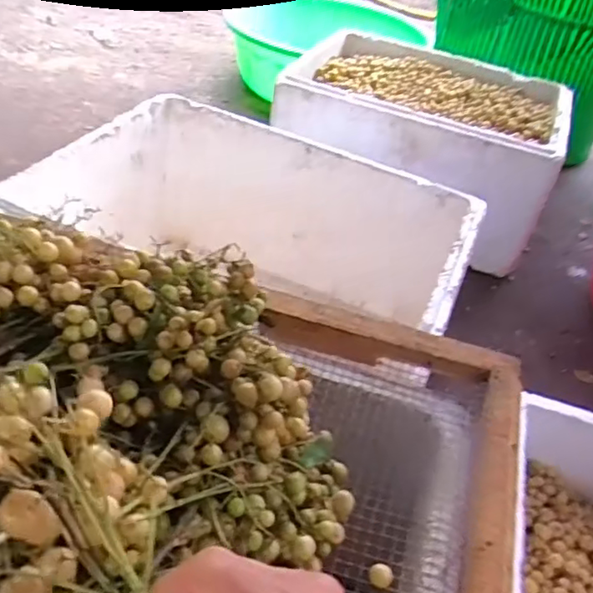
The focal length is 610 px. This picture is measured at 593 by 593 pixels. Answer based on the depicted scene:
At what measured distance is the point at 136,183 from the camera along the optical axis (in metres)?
1.081

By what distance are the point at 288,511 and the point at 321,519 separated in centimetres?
2.5

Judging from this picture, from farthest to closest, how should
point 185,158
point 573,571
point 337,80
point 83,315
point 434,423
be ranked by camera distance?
point 337,80
point 185,158
point 573,571
point 434,423
point 83,315

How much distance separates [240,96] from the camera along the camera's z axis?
6.770ft

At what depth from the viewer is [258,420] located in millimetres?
386

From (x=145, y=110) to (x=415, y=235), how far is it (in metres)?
0.517

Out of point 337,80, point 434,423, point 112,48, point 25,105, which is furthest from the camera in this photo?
point 112,48

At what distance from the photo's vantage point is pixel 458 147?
124.9 centimetres

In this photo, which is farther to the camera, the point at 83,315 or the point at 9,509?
the point at 83,315

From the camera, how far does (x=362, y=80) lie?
1.486 metres

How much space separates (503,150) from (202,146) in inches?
24.05

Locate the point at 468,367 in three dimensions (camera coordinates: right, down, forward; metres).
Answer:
(0.163, 0.068, 0.581)

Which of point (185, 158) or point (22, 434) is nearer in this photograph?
point (22, 434)

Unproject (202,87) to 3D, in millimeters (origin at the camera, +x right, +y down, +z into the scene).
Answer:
(-326, -726, 2130)

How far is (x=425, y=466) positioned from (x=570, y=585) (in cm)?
39.7

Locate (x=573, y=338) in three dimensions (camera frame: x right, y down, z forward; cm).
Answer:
(59.6, 9.1, 132.3)

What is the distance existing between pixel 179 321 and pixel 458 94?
128.8 centimetres

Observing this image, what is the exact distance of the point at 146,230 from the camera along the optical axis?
3.755 feet

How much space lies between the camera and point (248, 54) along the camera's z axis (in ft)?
6.337

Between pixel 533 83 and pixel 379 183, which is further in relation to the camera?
pixel 533 83

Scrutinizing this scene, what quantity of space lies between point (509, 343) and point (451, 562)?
86.5 centimetres

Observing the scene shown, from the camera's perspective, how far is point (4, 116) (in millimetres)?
1707

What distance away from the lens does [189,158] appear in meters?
1.179
